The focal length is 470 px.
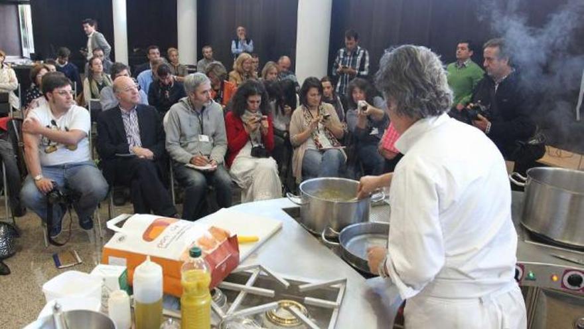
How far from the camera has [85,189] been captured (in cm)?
312

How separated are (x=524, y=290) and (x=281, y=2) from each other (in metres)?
8.49

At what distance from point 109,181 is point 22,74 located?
6.90 m

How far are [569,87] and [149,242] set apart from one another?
3.99 metres

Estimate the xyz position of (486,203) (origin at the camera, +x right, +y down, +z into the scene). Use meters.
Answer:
(0.50, 0.10, 1.23)

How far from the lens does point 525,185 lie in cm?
194

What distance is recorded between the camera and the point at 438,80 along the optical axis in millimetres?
1248

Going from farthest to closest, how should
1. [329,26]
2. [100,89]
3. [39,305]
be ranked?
1. [329,26]
2. [100,89]
3. [39,305]

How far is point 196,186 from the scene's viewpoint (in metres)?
3.40

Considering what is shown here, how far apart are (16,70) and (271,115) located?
266 inches

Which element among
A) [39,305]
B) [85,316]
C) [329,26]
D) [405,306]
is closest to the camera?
[85,316]

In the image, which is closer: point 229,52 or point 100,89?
point 100,89

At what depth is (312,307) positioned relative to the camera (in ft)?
4.29

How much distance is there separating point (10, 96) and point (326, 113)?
459 centimetres

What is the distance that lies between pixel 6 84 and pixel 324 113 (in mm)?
4678

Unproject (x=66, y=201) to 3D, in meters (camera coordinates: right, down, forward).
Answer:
(-1.47, 0.24, 3.09)

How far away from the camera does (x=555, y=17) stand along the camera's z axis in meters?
4.38

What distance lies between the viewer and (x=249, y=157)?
373 centimetres

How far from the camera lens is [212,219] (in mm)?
1758

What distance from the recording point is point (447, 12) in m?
5.75

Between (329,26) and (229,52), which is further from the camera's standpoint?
(229,52)

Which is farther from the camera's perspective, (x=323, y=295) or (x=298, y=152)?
(x=298, y=152)

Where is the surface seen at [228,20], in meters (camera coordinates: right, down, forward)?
(-1.52, -3.45, 11.36)
